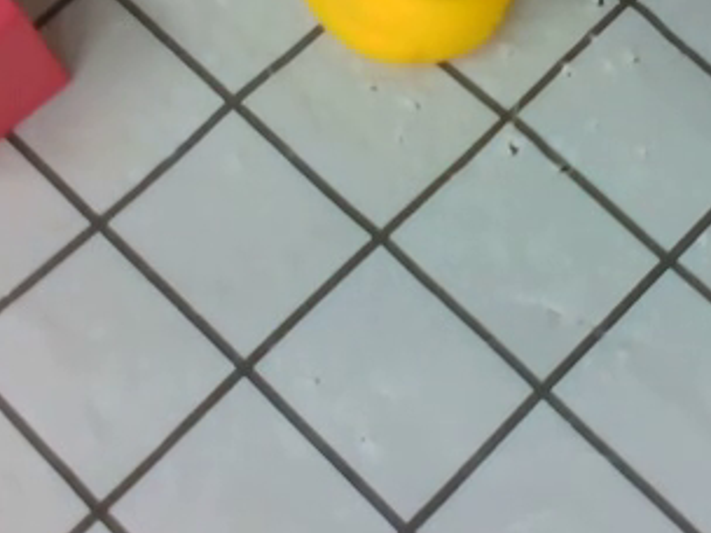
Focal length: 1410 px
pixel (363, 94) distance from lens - 31.8 centimetres
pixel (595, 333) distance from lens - 29.5 centimetres
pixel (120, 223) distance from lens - 31.5 centimetres
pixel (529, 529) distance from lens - 28.4 centimetres
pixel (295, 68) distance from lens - 32.2 centimetres
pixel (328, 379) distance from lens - 29.8 centimetres
